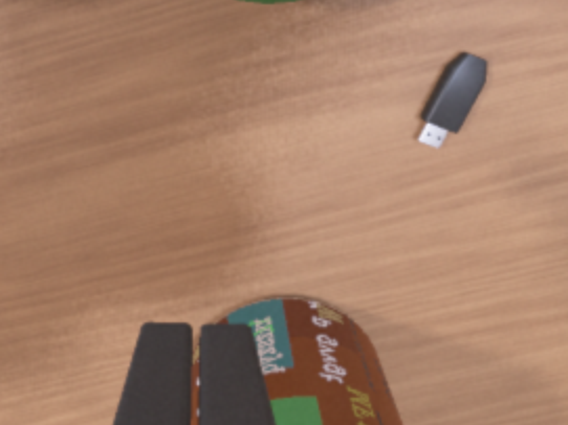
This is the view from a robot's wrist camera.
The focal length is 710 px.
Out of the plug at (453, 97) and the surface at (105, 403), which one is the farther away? the surface at (105, 403)
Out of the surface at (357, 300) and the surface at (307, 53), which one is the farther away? the surface at (357, 300)
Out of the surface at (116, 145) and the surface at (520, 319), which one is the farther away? the surface at (520, 319)
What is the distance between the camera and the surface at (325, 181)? approx. 0.249 meters
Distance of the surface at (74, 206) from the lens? approx. 0.243 meters
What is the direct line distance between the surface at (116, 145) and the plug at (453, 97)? approx. 0.111 meters
